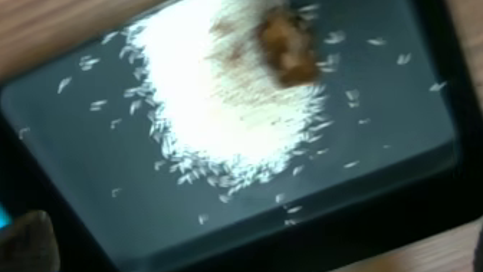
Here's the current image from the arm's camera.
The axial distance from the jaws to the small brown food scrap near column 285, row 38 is 16.0 centimeters.
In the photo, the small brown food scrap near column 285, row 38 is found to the right of the gripper.
